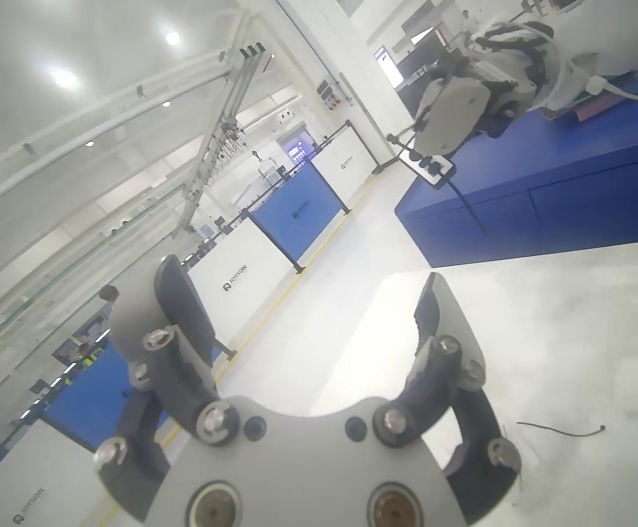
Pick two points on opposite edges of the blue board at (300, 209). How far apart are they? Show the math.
Physical size ≈ 79.7 cm
Edge pixels: (280, 187), (321, 231)
Apparent size = sqrt((321 - 280)^2 + (231 - 187)^2) = 60 px
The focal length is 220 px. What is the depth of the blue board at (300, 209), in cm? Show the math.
Distance from the camera = focal length * physical size / apparent size = 220 * 79.7 / 60 = 292.2 cm
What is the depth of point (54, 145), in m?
2.744
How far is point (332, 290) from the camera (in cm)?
208.7
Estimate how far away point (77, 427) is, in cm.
184.4
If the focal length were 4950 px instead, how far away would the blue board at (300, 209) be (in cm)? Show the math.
Distance from the camera = focal length * physical size / apparent size = 4950 * 79.7 / 60 = 6575.2 cm
